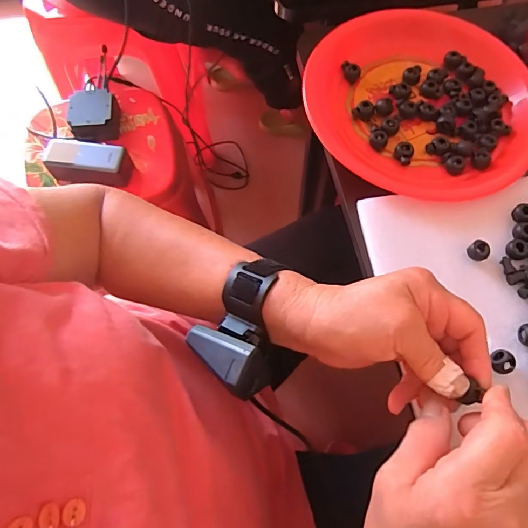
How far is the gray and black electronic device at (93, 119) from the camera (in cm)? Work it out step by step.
Opposite edges: (96, 88), (96, 142)
Real span ≈ 9.8 cm
Span in pixels = 142 - 88 = 54 px
Focal length ≈ 430 px
Distance = focal length × real span / span in pixels = 430 × 9.8 / 54 = 78.0 cm
